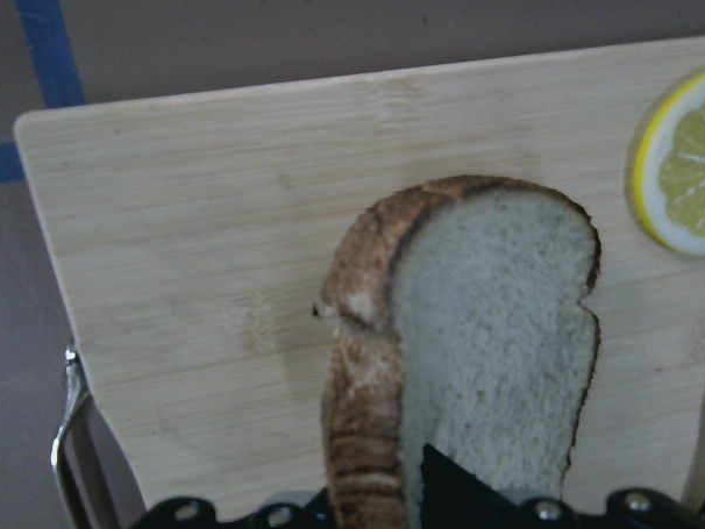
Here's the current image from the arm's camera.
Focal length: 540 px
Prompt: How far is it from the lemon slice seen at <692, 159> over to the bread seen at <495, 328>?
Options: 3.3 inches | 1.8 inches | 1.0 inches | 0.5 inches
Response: 3.3 inches

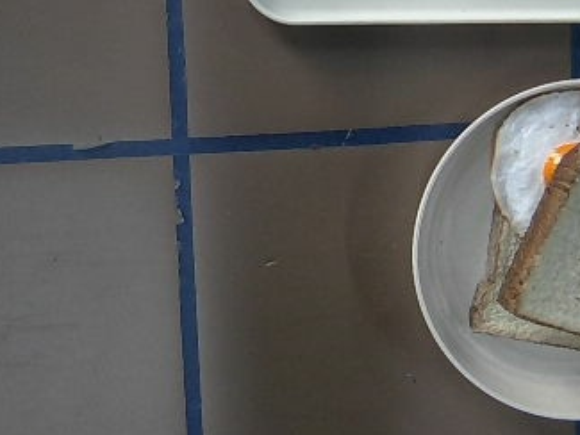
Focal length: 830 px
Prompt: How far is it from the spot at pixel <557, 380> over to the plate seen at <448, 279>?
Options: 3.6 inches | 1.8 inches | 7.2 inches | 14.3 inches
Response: 3.6 inches

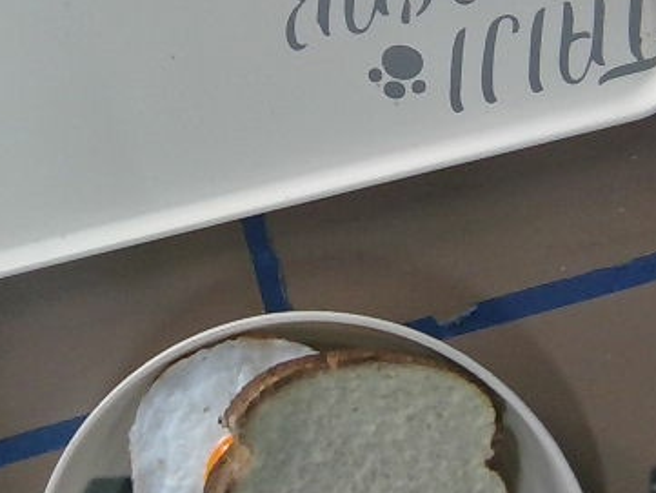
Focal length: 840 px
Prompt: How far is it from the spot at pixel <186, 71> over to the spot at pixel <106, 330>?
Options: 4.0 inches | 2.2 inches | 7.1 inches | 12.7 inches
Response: 4.0 inches

